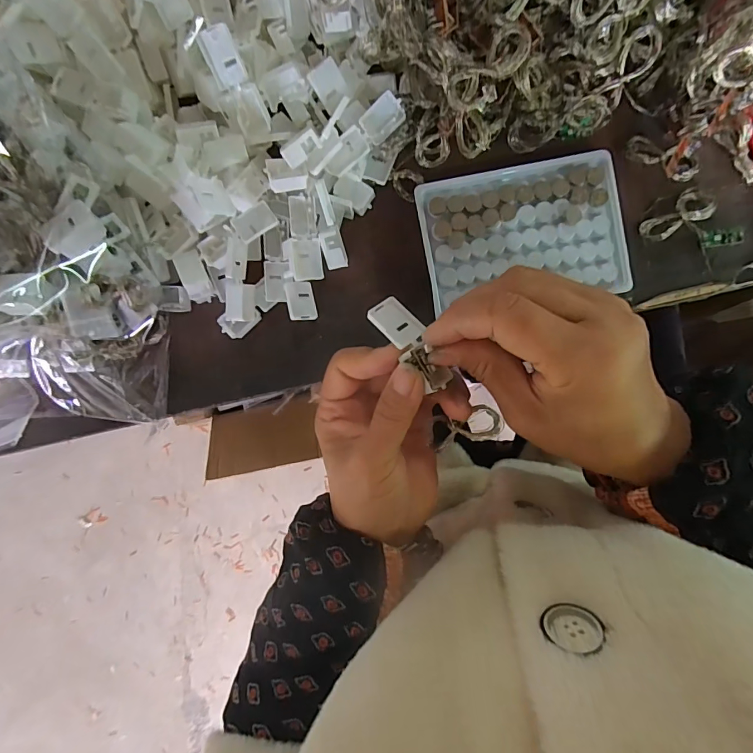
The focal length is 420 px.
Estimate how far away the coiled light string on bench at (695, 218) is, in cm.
27.6
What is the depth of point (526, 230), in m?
0.277
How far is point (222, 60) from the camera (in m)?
0.235
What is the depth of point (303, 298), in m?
0.288
